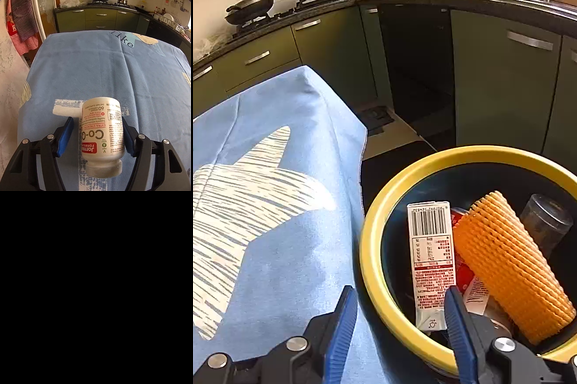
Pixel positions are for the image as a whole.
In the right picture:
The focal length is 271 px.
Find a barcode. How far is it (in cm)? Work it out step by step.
Pixel: (429, 220)
Edge pixels: (412, 222), (447, 219)
Size in the image = sqrt((447 - 412)^2 + (222 - 219)^2) = 35 px
Actual size: about 3.1 cm
Distance = focal length * actual size / size in the image = 271 * 3.1 / 35 = 24.0 cm
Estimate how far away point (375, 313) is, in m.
0.187
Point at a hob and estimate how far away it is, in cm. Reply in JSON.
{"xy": [284, 15], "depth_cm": 110.8}
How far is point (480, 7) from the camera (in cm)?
49.3
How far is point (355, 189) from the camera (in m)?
0.338
